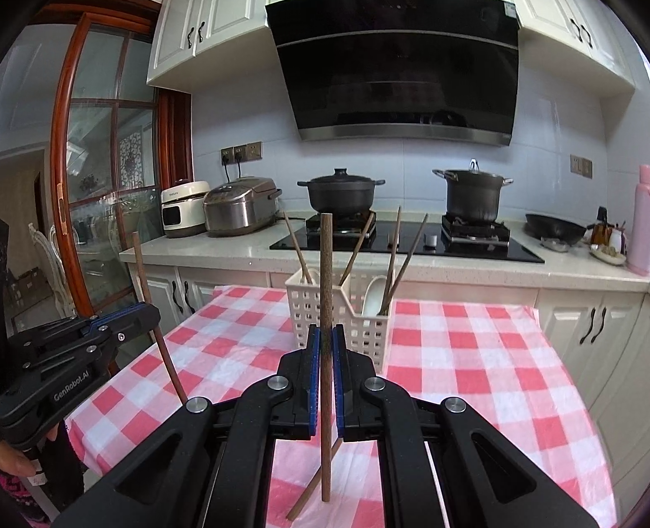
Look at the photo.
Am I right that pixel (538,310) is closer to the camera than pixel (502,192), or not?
yes

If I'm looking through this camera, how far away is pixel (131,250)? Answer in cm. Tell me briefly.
92.0 centimeters, roughly.

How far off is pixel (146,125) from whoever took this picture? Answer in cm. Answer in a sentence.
It's 106.7 centimeters away.

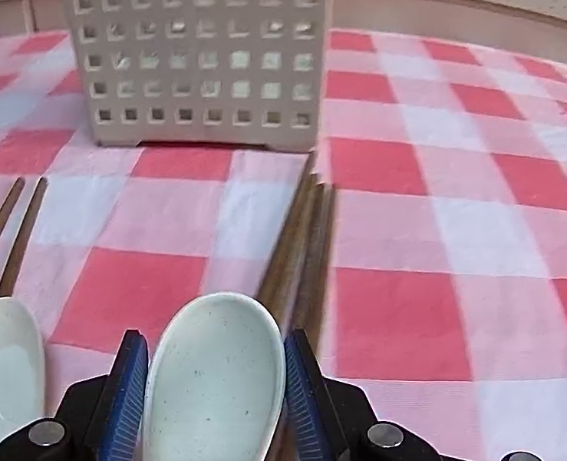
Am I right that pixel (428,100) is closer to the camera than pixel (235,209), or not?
no

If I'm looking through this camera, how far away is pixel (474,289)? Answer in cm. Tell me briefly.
20.4 centimeters, roughly.

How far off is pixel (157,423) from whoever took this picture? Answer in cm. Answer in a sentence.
It's 11.3 centimeters away.

